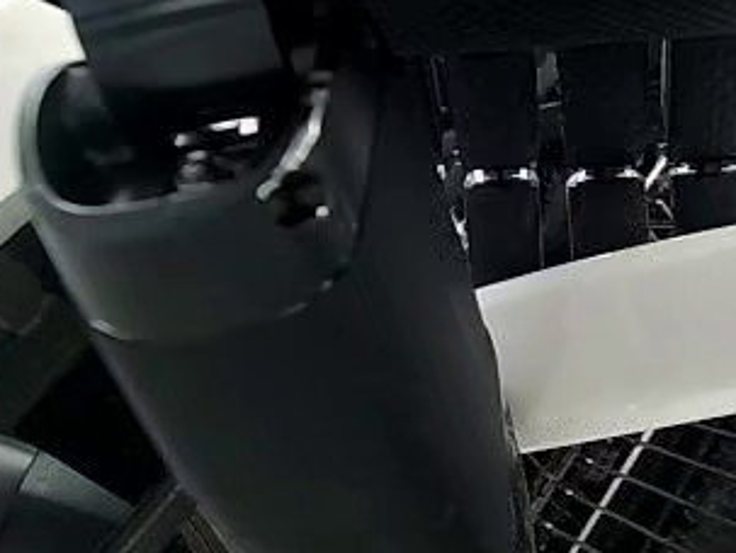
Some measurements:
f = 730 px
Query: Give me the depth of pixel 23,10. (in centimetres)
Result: Pixel 23,10 sits about 23.7 centimetres away.
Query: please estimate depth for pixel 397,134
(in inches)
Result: It's about 2.5 inches away.
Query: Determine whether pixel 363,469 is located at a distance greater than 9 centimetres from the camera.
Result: No
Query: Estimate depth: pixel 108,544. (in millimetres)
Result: Approximately 280 millimetres.
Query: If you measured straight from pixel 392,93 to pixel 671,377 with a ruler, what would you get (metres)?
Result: Around 0.076 metres.
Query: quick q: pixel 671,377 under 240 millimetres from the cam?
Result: Yes
